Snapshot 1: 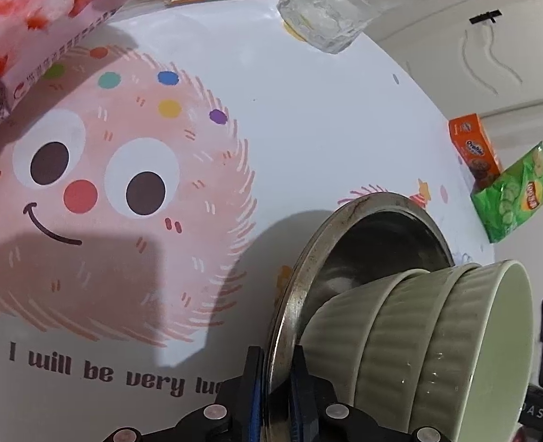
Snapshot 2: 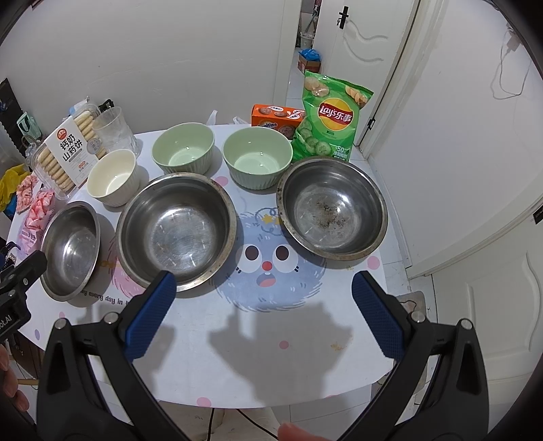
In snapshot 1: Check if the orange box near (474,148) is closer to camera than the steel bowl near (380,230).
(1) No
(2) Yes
(1) No
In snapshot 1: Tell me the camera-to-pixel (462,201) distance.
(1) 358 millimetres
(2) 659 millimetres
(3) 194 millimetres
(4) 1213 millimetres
(1) 358 millimetres
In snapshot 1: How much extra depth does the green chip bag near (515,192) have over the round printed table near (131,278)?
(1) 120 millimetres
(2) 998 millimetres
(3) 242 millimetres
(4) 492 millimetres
(3) 242 millimetres
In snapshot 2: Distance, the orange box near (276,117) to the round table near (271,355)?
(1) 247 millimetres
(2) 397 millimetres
(2) 397 millimetres
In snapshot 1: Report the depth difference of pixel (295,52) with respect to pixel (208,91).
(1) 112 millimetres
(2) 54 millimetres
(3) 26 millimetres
(2) 54 millimetres
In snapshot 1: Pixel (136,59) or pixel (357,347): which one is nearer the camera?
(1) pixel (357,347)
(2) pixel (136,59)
(1) pixel (357,347)
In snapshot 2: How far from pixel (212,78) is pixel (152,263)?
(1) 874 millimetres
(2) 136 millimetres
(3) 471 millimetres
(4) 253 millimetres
(1) 874 millimetres
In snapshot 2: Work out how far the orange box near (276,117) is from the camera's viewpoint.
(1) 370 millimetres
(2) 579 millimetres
(1) 370 millimetres
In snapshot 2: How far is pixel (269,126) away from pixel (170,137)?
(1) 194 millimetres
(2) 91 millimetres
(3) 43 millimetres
(1) 194 millimetres
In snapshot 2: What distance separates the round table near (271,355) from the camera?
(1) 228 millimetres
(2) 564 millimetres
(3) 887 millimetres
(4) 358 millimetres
(1) 228 millimetres
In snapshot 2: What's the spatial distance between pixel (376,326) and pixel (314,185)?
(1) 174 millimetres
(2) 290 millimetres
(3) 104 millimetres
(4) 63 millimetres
(2) 290 millimetres
